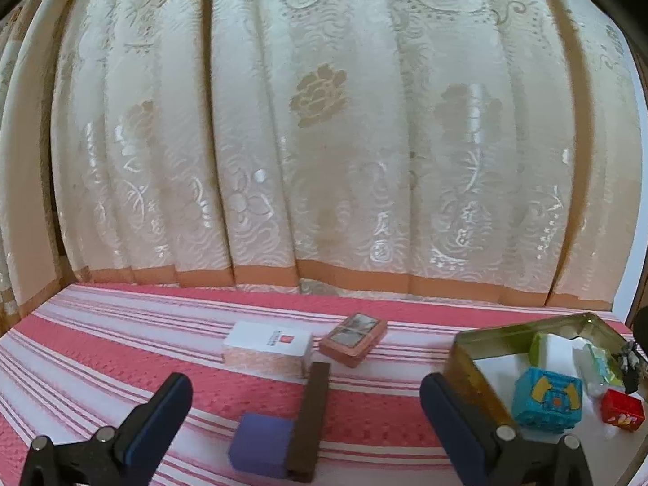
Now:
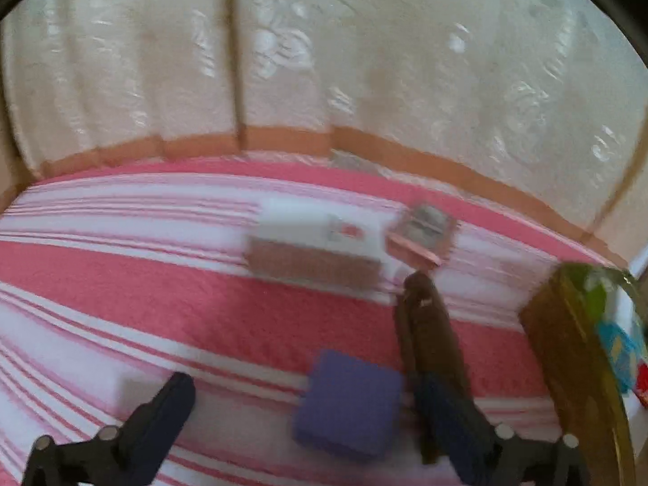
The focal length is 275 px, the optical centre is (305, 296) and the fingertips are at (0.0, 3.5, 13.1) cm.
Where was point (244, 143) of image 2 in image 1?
[234, 278]
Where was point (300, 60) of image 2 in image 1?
[264, 214]
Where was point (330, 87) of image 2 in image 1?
[289, 231]
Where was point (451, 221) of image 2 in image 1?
[379, 323]
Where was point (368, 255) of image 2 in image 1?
[296, 355]
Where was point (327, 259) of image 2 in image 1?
[269, 357]
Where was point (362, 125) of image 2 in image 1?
[318, 256]
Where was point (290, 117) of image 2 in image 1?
[262, 257]
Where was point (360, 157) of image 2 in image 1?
[323, 282]
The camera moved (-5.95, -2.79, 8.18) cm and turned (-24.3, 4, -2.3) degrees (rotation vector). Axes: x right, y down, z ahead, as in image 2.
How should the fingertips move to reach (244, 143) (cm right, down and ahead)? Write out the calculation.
In image 1: (234, 278)
Lens distortion: too large to triangulate
Depth by eye ≈ 24.3 cm
Right of the camera ≈ -6.2 cm
Down from the camera ≈ -15.5 cm
From the fingertips = (right, down, depth) - fingertips = (-6.2, -15.5, 24.3) - (0.0, 3.5, 13.1) = (-6.2, -19.0, 11.2) cm
Would closing now pinch that exact spot? no
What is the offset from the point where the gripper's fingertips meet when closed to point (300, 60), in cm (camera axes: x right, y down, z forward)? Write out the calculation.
In image 1: (264, 214)
Lens distortion: large, but it has little effect on this depth
Corrected for the turn = (264, 214) rotated by (24.3, -4, 2.3) degrees = (237, 52)
Disparity in x = 237 - 300 = -63 px
Pixels from centre = 237 - 305 = -68 px
Depth = (focal length × move right - pixels from centre × move ahead) / disparity = (275 × (-5.95) - (-68) × 8.18) / (-63) = (-1636.25 - (-556.24)) / (-63) = -1080.01 / (-63) = 17.1 cm
Right of the camera ≈ -0.4 cm
Down from the camera ≈ -20.4 cm
From the fingertips = (right, down, depth) - fingertips = (-0.4, -20.4, 17.1) - (0.0, 3.5, 13.1) = (-0.4, -23.9, 4.0) cm
Would closing now pinch that exact spot? no
